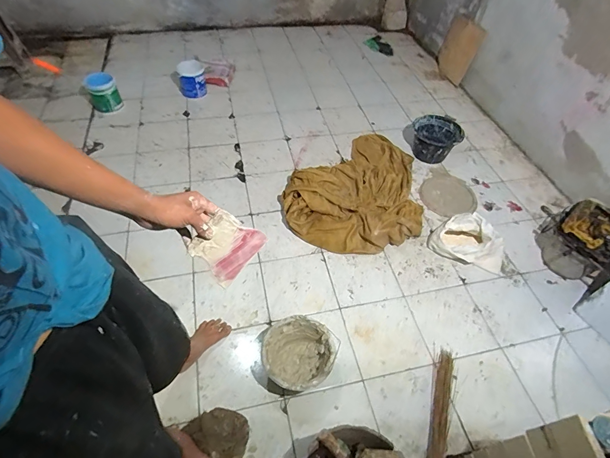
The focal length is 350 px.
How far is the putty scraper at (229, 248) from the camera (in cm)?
64.6
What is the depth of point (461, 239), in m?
1.61
